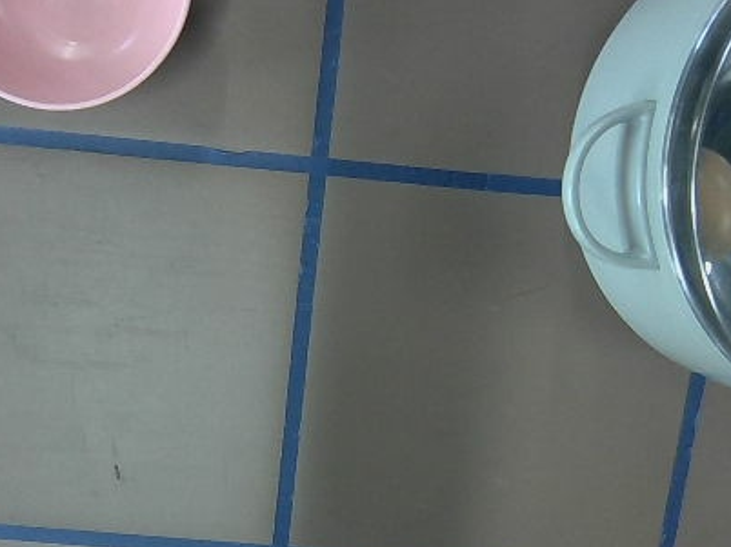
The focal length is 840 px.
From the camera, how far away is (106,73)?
0.446m

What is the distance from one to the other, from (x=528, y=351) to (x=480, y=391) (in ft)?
0.120

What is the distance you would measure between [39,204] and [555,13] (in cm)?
31.0

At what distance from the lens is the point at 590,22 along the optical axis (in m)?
0.484

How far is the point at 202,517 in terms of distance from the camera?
19.86 inches

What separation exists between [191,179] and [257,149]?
41mm

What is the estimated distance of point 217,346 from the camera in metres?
0.490

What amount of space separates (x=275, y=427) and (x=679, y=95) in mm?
284

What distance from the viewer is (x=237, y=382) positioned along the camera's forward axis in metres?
0.495

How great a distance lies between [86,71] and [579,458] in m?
0.365

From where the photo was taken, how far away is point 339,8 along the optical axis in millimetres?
470

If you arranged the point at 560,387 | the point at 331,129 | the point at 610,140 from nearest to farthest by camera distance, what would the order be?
the point at 610,140, the point at 331,129, the point at 560,387

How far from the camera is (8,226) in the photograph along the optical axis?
0.470 meters

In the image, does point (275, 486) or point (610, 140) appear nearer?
point (610, 140)

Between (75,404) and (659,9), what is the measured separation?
37.9 cm

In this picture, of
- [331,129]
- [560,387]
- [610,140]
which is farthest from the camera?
[560,387]

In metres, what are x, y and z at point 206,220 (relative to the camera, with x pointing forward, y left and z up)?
(0.480, 0.092, 0.030)

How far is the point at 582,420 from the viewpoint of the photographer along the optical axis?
0.516 m

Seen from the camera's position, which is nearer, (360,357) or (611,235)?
(611,235)

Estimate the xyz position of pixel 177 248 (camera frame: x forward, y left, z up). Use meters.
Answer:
(0.480, 0.109, 0.015)

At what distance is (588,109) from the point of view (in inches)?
17.97

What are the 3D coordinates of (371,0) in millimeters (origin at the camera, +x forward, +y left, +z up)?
(471, -3, 151)

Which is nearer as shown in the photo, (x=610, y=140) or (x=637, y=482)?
(x=610, y=140)
